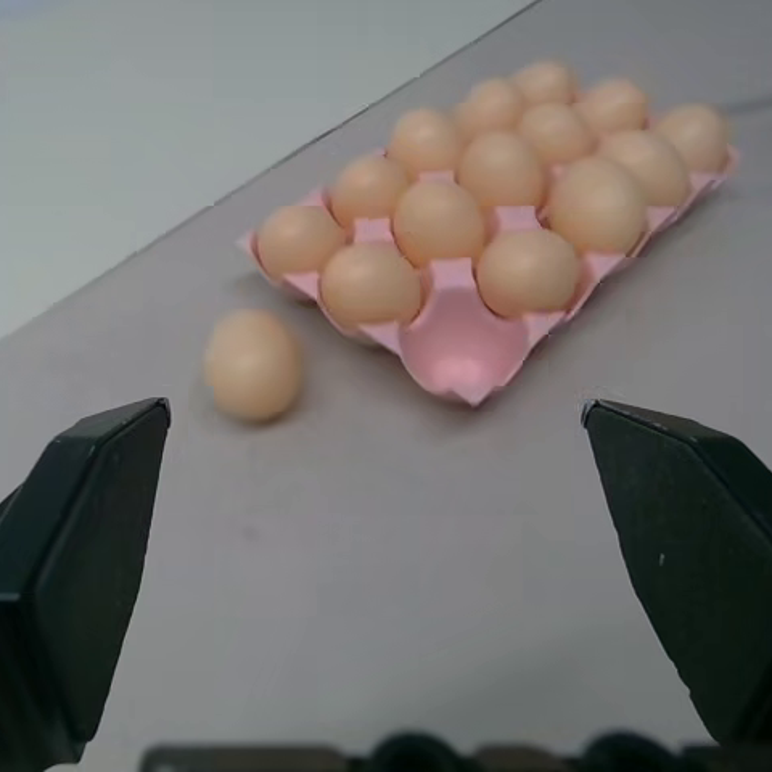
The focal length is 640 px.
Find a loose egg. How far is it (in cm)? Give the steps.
Position in the image: (254, 365)
Edge pixels: (250, 309), (256, 421)
Span in the image = √((256 − 250)² + (421 − 309)²) = 112 px
Real span ≈ 4.4 cm
Distance from the camera = focal length × real span / span in the image = 640 × 4.4 / 112 = 25.1 cm
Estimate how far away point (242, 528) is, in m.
0.219
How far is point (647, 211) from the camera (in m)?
0.278
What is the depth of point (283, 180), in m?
0.367
